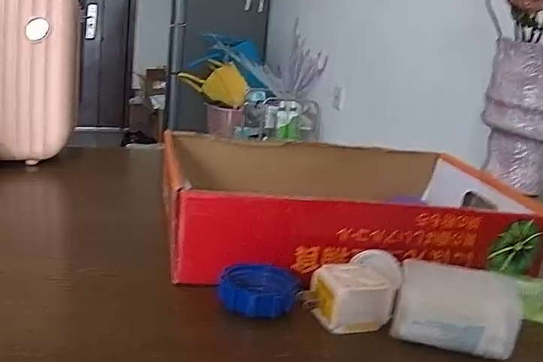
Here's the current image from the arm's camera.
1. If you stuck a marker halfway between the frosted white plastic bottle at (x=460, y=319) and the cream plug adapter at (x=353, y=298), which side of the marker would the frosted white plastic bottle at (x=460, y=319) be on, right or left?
right
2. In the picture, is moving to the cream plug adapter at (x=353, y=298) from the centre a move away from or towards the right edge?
towards
